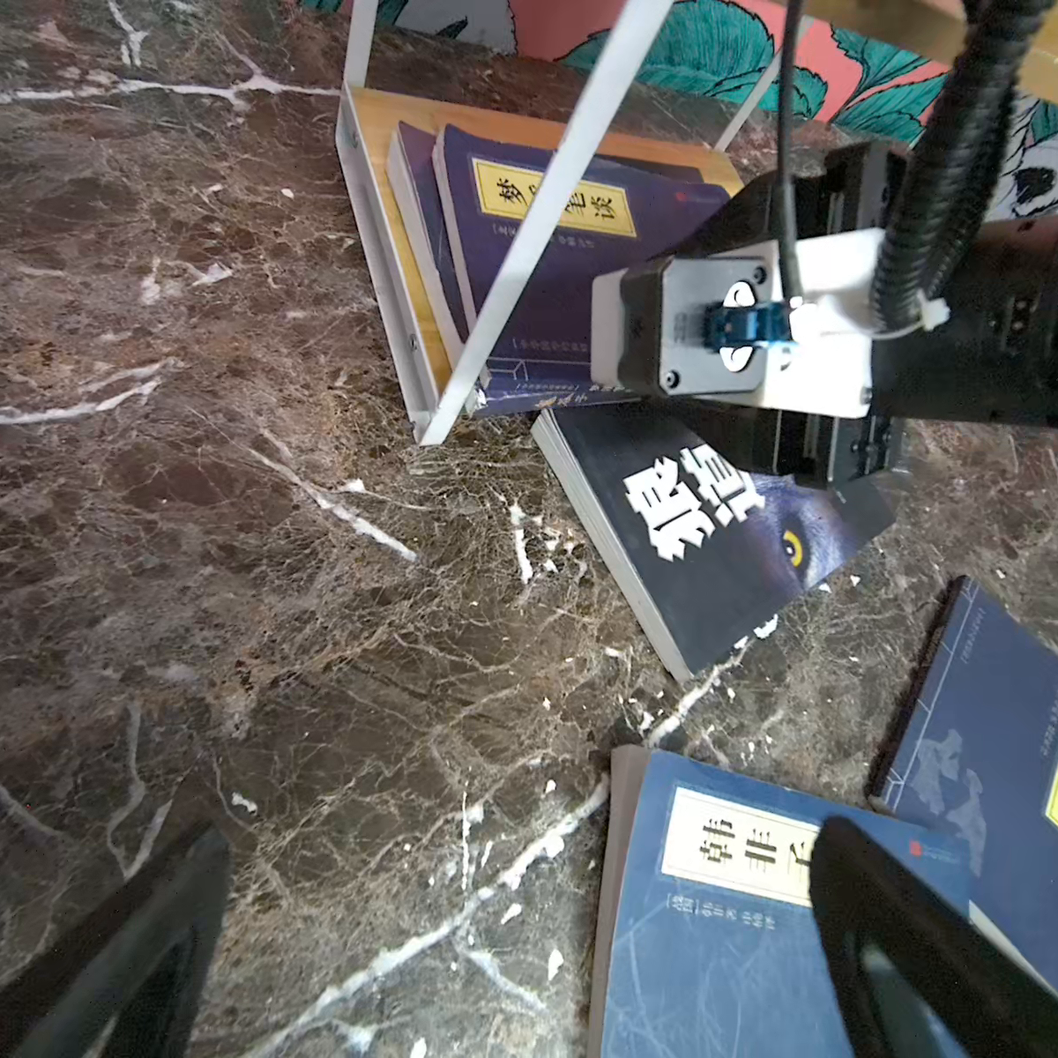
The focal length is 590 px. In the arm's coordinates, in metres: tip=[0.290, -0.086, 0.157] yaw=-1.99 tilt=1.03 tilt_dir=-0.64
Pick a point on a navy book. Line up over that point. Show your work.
Navy book: pixel (1022, 758)
Going straight down, the gripper lands at: (369, 869)
Offset right in the image ≈ 0.362 m
Offset up in the image ≈ 0.050 m
Image right, in the arm's axes = (cos(yaw), sin(yaw)) = (cos(-1.99), sin(-1.99)) = (-0.407, -0.913)
Image up, in the arm's axes = (-sin(yaw), cos(yaw)) = (0.913, -0.407)
Move = offset right · image right + offset up · image up = 0.362 · (-0.407, -0.913) + 0.050 · (0.913, -0.407) = (-0.102, -0.351) m
New position = tip + move = (0.290, -0.086) + (-0.102, -0.351) = (0.188, -0.437) m
Length of the move = √((-0.102)² + (-0.351)²) = 0.366 m
Lined up already (within 0.02 m)? 0.366 ≥ 0.02, so no
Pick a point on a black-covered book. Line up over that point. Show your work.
Black-covered book: pixel (717, 541)
Going straight down, the gripper lands at: (369, 869)
Offset right in the image ≈ 0.164 m
Offset up in the image ≈ 0.142 m
Image right, in the arm's axes = (cos(yaw), sin(yaw)) = (cos(-1.99), sin(-1.99)) = (-0.407, -0.913)
Image up, in the arm's axes = (-sin(yaw), cos(yaw)) = (0.913, -0.407)
Move = offset right · image right + offset up · image up = 0.164 · (-0.407, -0.913) + 0.142 · (0.913, -0.407) = (0.063, -0.208) m
New position = tip + move = (0.290, -0.086) + (0.063, -0.208) = (0.353, -0.294) m
Length of the move = √(0.063² + (-0.208)²) = 0.217 m
Lined up already (within 0.02 m)? 0.217 ≥ 0.02, so no
